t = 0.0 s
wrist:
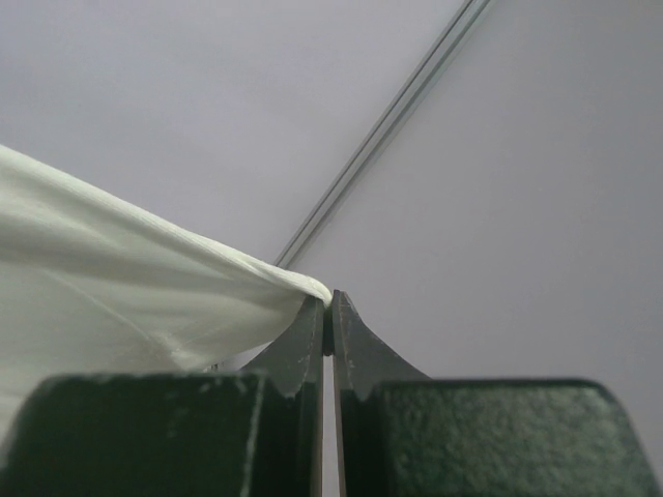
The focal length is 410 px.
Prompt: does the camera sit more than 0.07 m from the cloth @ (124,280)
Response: Yes

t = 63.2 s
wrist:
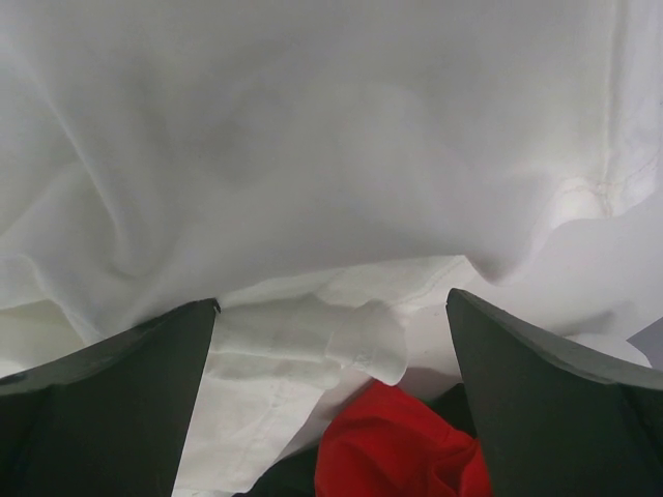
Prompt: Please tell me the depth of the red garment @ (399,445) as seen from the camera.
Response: 0.221 m

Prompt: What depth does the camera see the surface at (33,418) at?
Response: 0.062 m

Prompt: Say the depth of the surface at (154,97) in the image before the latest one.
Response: 0.596 m

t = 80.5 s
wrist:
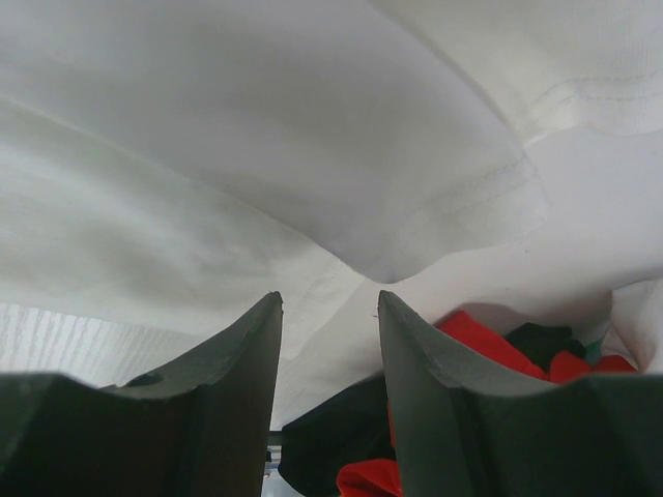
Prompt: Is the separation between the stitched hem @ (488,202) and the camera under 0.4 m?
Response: Yes

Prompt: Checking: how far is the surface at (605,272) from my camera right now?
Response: 0.237 m

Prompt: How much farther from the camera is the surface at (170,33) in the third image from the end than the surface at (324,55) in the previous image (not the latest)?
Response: 0.455 m

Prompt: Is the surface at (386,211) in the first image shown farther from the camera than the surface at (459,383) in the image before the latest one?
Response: Yes

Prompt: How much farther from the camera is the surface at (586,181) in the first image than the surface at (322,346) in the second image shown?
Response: 0.245 m

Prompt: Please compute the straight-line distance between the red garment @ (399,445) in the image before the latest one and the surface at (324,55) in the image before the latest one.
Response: 0.201 m

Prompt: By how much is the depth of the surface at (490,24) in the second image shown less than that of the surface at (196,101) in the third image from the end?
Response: 0.508 m

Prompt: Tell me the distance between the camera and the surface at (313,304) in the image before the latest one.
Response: 0.160 m

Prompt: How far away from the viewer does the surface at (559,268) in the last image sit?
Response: 0.223 m

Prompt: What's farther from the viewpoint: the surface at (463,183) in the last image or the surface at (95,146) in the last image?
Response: The surface at (463,183) in the last image

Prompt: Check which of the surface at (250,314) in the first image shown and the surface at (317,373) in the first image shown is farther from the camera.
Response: The surface at (250,314) in the first image shown

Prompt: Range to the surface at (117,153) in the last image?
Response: 0.107 m

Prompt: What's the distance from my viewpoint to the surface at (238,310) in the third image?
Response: 0.180 m

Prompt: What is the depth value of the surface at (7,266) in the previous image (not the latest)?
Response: 0.106 m

